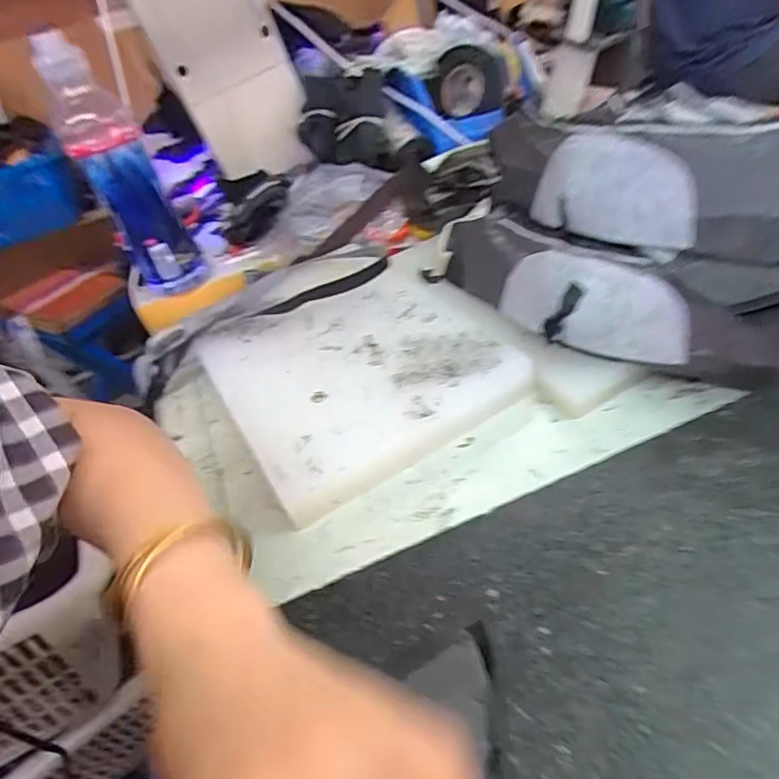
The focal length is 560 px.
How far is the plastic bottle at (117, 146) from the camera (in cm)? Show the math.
Edges: (38, 32), (188, 288)
Real size ≈ 28.5 cm
Size in the image = √((188 − 38)² + (288 − 32)²) = 297 px
Depth = focal length × real size / size in the image = 560 × 28.5 / 297 = 53.7 cm
